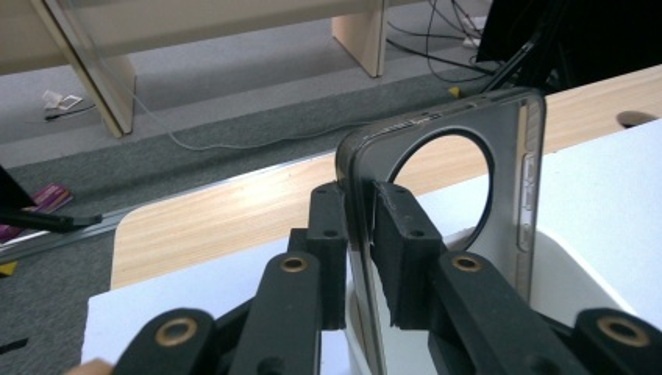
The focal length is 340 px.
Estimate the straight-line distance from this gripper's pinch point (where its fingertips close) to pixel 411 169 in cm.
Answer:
24.0

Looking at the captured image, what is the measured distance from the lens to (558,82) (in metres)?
1.281

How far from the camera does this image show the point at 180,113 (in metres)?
1.587

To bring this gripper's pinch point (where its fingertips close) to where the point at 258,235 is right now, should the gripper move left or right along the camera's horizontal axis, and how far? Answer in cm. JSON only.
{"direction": "left", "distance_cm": 7.2}

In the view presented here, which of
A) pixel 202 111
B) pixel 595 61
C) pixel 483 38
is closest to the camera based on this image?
pixel 595 61

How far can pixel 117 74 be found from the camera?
156.9 cm

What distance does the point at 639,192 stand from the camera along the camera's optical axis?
11.21 inches

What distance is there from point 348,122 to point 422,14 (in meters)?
1.262

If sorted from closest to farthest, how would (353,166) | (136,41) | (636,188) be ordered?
(353,166)
(636,188)
(136,41)

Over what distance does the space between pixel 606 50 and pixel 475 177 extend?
118.6 cm

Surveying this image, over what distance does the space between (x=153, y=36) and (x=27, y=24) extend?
37.7cm

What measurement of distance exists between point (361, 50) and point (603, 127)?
4.982 ft

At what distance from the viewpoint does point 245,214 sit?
30.9 centimetres

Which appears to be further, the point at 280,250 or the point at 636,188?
the point at 636,188

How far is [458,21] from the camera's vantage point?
1.855 m

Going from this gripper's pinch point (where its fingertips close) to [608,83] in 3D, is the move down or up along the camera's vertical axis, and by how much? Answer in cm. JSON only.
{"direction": "up", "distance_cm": 14.3}

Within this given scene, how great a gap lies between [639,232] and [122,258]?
0.414 meters

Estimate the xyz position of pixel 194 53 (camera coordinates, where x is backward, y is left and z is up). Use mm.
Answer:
(-1992, 806, 793)

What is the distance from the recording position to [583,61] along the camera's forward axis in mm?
1196

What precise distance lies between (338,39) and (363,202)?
81.31 inches

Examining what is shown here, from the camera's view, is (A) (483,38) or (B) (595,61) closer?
(B) (595,61)

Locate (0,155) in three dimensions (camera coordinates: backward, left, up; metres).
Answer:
(-1.431, 1.403, 0.139)

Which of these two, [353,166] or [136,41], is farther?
[136,41]

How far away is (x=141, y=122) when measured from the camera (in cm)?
154.9

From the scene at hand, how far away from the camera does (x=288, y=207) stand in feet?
1.027

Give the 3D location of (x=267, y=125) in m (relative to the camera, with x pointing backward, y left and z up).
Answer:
(-1.484, 0.276, 0.273)

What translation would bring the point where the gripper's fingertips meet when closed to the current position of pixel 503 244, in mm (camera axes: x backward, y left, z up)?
(-15, -56, -14)
